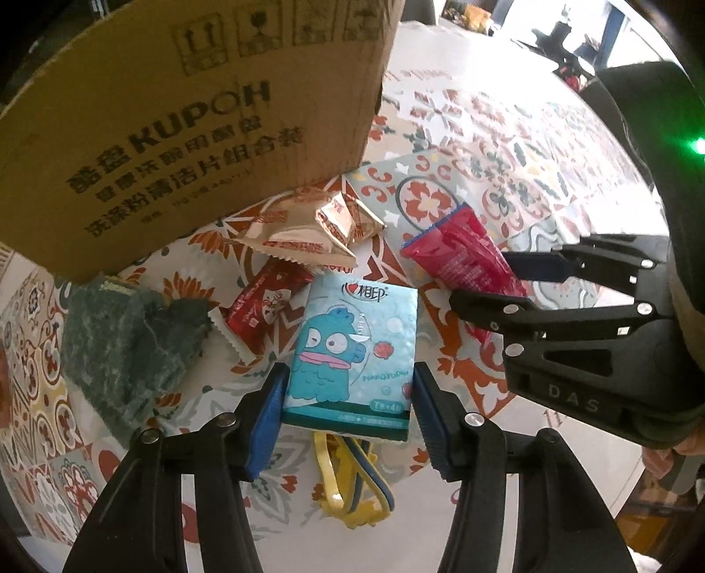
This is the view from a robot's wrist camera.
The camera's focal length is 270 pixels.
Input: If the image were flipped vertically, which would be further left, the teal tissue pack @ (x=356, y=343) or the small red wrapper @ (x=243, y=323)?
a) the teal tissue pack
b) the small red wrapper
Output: b
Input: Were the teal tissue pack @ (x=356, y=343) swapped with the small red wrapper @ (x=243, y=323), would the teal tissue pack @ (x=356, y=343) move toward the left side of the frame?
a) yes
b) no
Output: a
